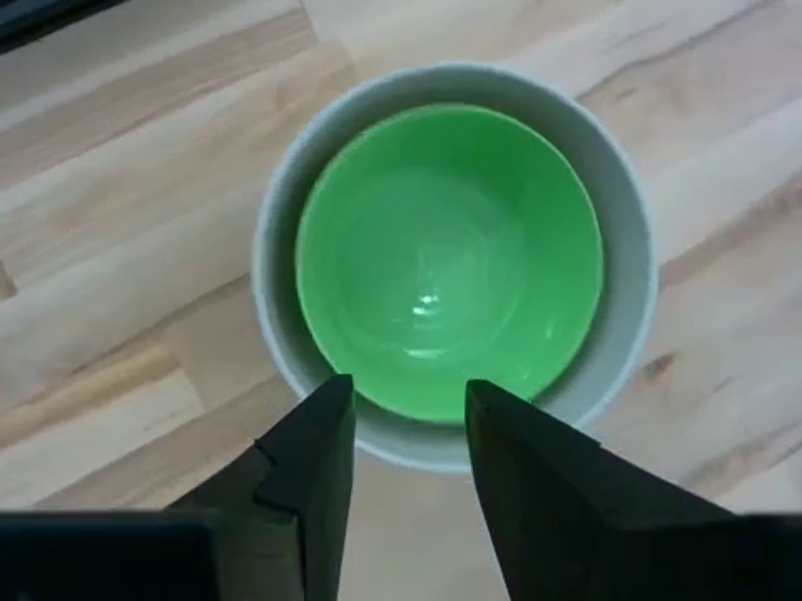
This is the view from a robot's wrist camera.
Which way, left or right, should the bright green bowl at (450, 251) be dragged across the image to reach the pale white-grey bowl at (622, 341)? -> right
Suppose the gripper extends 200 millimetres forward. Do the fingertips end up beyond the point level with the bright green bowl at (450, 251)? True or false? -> True
